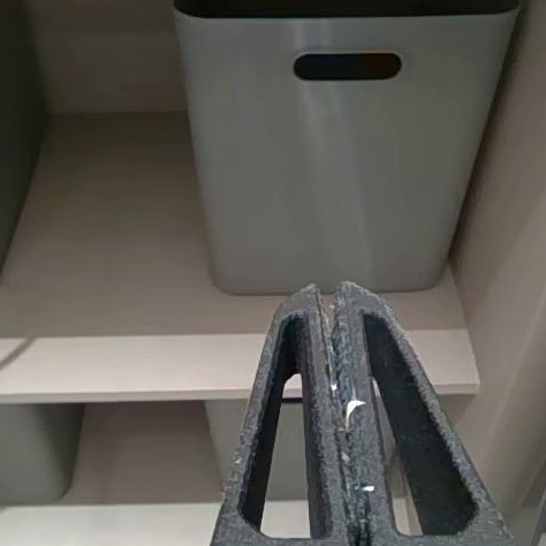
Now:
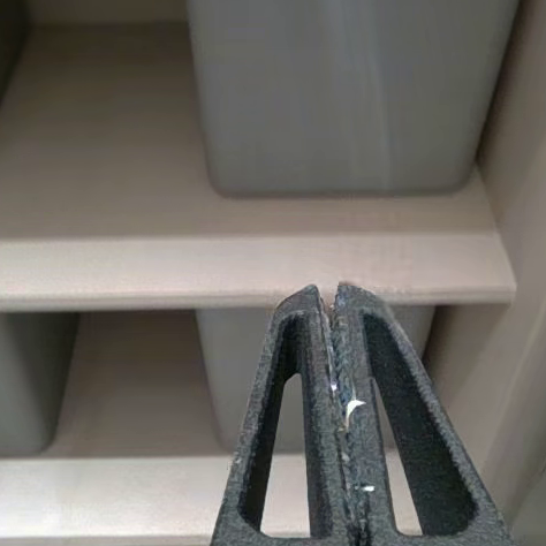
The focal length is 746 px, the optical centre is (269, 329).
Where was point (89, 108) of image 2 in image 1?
[104, 204]
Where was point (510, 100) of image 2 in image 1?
[475, 222]
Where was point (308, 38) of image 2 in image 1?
[298, 177]
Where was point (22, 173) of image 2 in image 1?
[47, 270]
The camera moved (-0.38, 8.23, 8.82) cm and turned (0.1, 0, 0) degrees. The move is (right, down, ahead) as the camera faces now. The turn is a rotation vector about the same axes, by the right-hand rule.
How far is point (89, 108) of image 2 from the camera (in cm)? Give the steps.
Same point in image 1: (104, 204)
Lens distortion: small
Corrected for the turn = (104, 204) rotated by (-0.1, 0, 0) degrees = (104, 205)
Shift in y = 205 - 108 = 97 px
Pixels from centre = 205 - 329 = -124 px
Depth = (focal length * move down - pixels from centre * move ahead) / shift = (746 * 8.23 - (-124) * 8.82) / 97 = (6139.58 - (-1093.68)) / 97 = 7233.26 / 97 = 74.6 cm
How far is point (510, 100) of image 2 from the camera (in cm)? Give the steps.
Same point in image 1: (475, 222)
Lens distortion: small
Corrected for the turn = (475, 222) rotated by (-0.1, 0, 0) degrees = (475, 223)
Shift in y = 223 - 100 = 123 px
Pixels from centre = 223 - 329 = -106 px
Depth = (focal length * move down - pixels from centre * move ahead) / shift = (746 * 8.23 - (-106) * 8.82) / 123 = (6139.58 - (-934.92)) / 123 = 7074.5 / 123 = 57.5 cm
